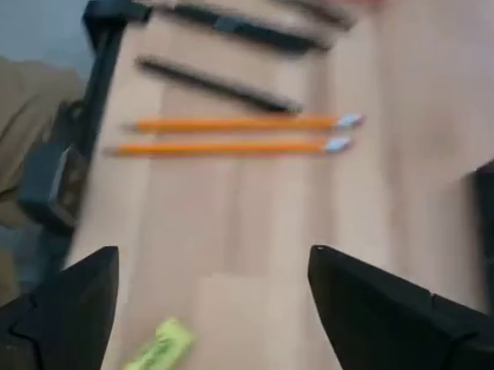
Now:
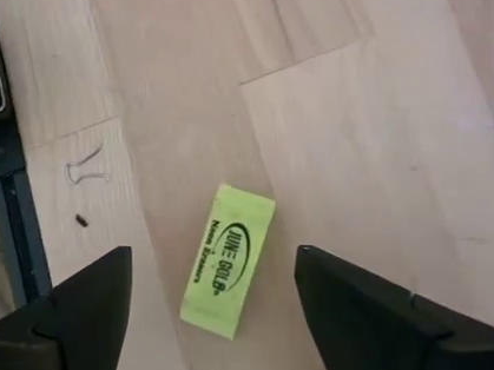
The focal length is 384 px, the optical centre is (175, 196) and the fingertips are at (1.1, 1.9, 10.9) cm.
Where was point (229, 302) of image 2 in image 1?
out of view
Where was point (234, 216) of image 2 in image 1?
[167, 336]
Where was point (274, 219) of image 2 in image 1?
[188, 346]
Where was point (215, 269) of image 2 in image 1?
[145, 360]
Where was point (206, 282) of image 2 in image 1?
[139, 365]
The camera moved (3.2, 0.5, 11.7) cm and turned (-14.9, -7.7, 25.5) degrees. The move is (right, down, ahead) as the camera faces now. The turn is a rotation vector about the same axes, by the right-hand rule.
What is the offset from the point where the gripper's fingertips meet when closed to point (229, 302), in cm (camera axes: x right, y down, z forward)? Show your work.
Same point in image 1: out of view, so can't triangulate
Estimated depth ≈ 12.5 cm
Right of the camera = (x - centre x) × depth / focal length = (229 - 175) × 12.5 / 384 = 1.8 cm
Down from the camera = (y - centre y) × depth / focal length = (302 - 196) × 12.5 / 384 = 3.5 cm
Offset = (right, down, depth) - fingertips = (1.8, 3.5, 12.5) - (1.1, 1.9, 10.9) = (0.7, 1.6, 1.6) cm
If I closed now, would that point be between the fingertips? no
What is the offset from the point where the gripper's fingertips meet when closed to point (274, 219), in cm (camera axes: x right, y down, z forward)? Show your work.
Same point in image 1: (188, 346)
Lens distortion: small
Corrected for the turn = (188, 346) rotated by (14.9, 7.7, -25.5) degrees = (277, 214)
Parallax in y = 214 - 219 = -5 px, too small to triangulate
Estimated depth ≈ 12.9 cm
Right of the camera = (x - centre x) × depth / focal length = (274 - 175) × 12.9 / 384 = 3.3 cm
Down from the camera = (y - centre y) × depth / focal length = (219 - 196) × 12.9 / 384 = 0.8 cm
Offset = (right, down, depth) - fingertips = (3.3, 0.8, 12.9) - (1.1, 1.9, 10.9) = (2.2, -1.1, 2.0) cm
If I closed now, would that point be between the fingertips? no
